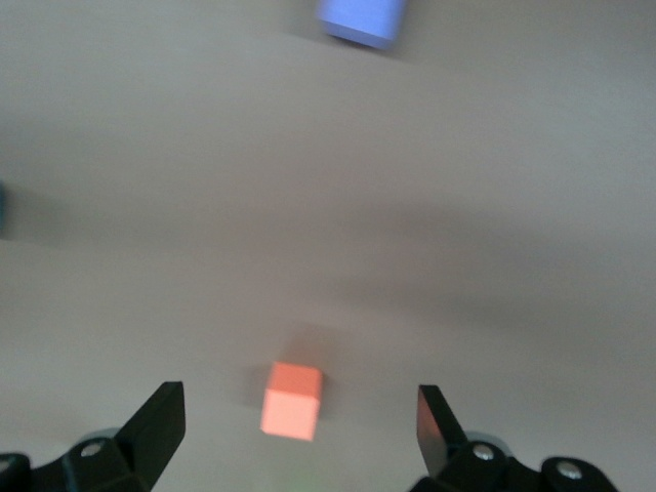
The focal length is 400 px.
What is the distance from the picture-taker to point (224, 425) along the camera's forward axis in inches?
22.05

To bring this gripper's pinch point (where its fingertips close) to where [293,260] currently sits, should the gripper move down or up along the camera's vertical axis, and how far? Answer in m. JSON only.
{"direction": "up", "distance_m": 0.044}

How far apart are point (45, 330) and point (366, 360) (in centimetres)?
42.2

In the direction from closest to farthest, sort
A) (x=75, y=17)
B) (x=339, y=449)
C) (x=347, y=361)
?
1. (x=75, y=17)
2. (x=347, y=361)
3. (x=339, y=449)

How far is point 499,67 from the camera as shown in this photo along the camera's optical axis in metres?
0.406

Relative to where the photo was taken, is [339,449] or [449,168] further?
[339,449]

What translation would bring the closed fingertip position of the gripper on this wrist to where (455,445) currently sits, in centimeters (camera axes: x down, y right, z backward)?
(-0.3, 4.6, 5.2)

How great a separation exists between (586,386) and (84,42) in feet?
2.397

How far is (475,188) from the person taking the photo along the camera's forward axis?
1.465 feet

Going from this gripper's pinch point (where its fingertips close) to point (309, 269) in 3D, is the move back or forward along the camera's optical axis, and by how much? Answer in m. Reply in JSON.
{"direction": "forward", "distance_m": 0.317}

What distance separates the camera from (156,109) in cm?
42.4

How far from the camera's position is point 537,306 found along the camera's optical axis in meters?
0.493

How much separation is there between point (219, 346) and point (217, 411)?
0.106 metres

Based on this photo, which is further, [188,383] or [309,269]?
[188,383]

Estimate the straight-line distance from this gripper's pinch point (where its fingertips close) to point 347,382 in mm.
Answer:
390

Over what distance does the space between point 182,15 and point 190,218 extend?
8.33 inches

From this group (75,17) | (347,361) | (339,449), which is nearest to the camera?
(75,17)

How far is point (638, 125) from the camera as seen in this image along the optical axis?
422mm

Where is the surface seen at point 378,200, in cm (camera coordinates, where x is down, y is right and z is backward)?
(-5.4, 5.5, -45.3)

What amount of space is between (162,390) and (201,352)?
406 millimetres

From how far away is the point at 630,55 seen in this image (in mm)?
401

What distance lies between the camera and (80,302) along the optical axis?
1.642 feet

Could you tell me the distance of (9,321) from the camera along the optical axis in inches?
20.08

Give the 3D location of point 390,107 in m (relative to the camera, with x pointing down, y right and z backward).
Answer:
(-0.149, 0.063, -0.421)

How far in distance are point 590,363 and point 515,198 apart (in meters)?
0.257

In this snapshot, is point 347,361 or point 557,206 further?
point 347,361

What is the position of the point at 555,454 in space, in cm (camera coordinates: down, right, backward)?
(29.9, 32.4, -56.7)
